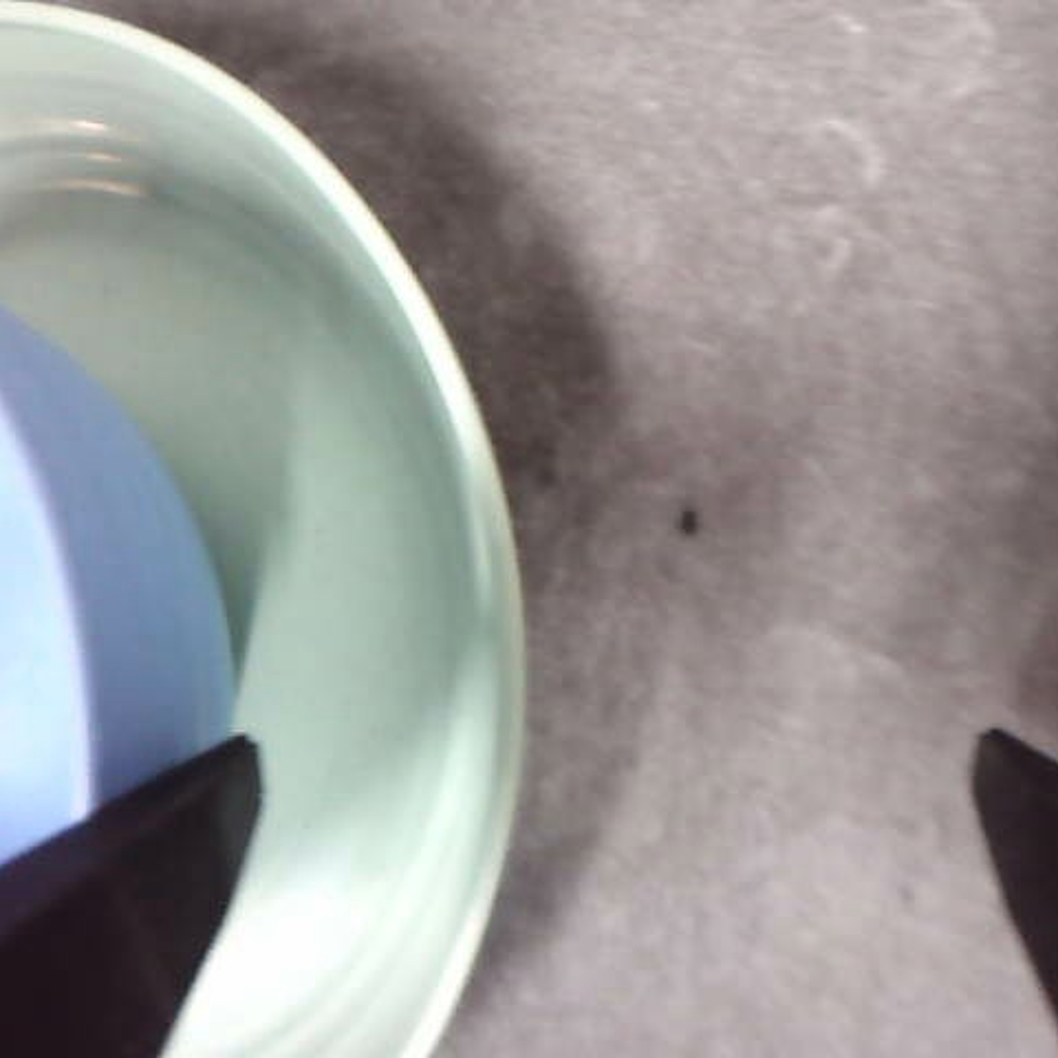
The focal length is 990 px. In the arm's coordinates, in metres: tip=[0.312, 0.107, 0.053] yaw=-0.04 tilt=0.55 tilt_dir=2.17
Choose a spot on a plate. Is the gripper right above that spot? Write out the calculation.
Plate: at (91, 175)
Spot straight below the gripper: (681, 734)
Error right in the picture ~ -0.106 m
Error up in the picture ~ 0.094 m
Picture right, in the arm's axes = (cos(yaw), sin(yaw)) = (cos(-0.04), sin(-0.04)) = (0.999, -0.040)
Picture up, in the arm's axes = (-sin(yaw), cos(yaw)) = (0.040, 0.999)
Move = error right * picture right + error up * picture up = -0.106 * (0.999, -0.040) + 0.094 * (0.040, 0.999) = (-0.102, 0.098) m
Goal = tip + move = (0.312, 0.107) + (-0.102, 0.098) = (0.210, 0.205) m
Distance to move = sqrt((-0.102)**2 + 0.098**2) = 0.141 m
Lined up (within 0.02 m)? 0.141 >= 0.02, so no
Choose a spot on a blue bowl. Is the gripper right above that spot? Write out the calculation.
Blue bowl: at (91, 545)
Spot straight below the gripper: (681, 734)
Error right in the picture ~ -0.047 m
Error up in the picture ~ 0.025 m
Picture right, in the arm's axes = (cos(yaw), sin(yaw)) = (cos(-0.04), sin(-0.04)) = (0.999, -0.040)
Picture up, in the arm's axes = (-sin(yaw), cos(yaw)) = (0.040, 0.999)
Move = error right * picture right + error up * picture up = -0.047 * (0.999, -0.040) + 0.025 * (0.040, 0.999) = (-0.046, 0.027) m
Goal = tip + move = (0.312, 0.107) + (-0.046, 0.027) = (0.266, 0.134) m
Distance to move = sqrt((-0.046)**2 + 0.027**2) = 0.053 m
Lined up (within 0.02 m)? 0.053 >= 0.02, so no
